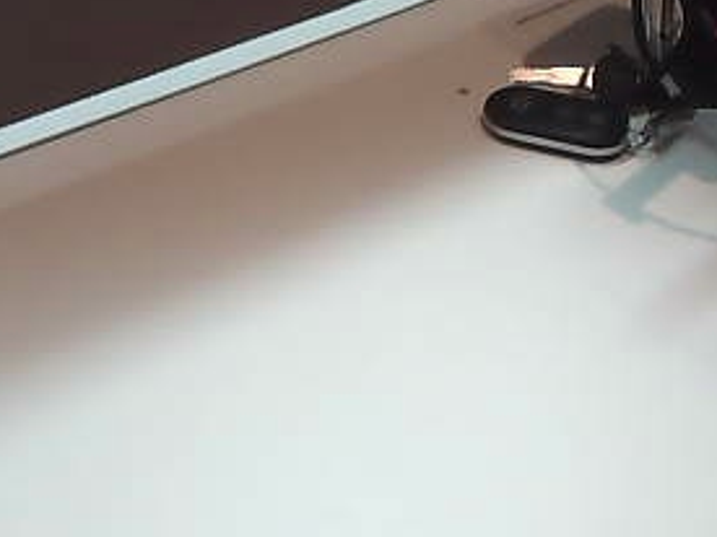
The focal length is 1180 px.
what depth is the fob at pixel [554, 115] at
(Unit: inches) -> About 21.4 in from the camera.
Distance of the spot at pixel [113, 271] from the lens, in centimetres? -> 49.4 cm from the camera.
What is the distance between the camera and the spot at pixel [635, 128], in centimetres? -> Around 54.1 cm.
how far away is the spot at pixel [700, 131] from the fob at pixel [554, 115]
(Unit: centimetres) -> Approximately 7.2 cm.
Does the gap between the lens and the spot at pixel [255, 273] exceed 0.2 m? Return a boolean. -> True
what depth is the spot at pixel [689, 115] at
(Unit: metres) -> I'd estimate 0.555 m.
